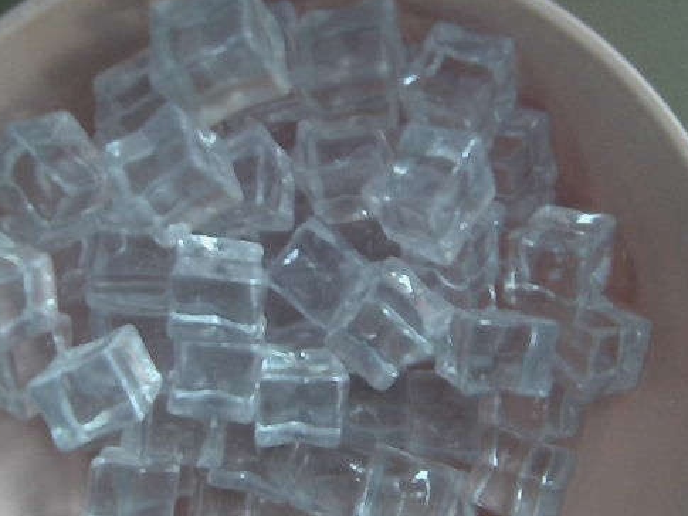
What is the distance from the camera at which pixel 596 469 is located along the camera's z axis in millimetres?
191

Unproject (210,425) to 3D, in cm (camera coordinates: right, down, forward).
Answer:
(-3.7, 4.7, 18.2)

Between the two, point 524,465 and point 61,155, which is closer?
point 61,155

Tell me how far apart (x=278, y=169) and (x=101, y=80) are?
4.9cm

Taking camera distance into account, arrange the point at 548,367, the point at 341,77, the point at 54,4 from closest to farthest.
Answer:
the point at 54,4
the point at 341,77
the point at 548,367

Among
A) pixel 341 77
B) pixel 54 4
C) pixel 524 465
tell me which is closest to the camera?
pixel 54 4

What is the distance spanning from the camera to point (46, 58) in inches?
5.60

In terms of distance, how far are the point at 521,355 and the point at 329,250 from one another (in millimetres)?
56

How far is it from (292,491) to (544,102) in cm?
12.4

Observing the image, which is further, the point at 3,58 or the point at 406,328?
the point at 406,328

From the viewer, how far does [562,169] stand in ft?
0.577

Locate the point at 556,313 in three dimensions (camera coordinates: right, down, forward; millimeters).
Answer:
(56, 15, 173)

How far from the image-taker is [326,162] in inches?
6.35

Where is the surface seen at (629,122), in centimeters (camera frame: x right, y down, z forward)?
(6.1, -2.9, 14.4)

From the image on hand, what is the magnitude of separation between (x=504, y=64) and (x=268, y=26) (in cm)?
5.4

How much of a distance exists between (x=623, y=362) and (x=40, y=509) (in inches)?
6.64

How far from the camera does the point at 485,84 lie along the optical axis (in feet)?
0.502

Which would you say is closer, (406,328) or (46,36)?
(46,36)

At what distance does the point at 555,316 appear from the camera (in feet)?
0.570

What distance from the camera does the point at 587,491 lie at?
192 mm

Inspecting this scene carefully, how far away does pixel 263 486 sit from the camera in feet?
0.621

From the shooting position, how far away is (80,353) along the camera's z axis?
16.6 cm

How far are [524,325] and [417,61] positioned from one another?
0.234ft
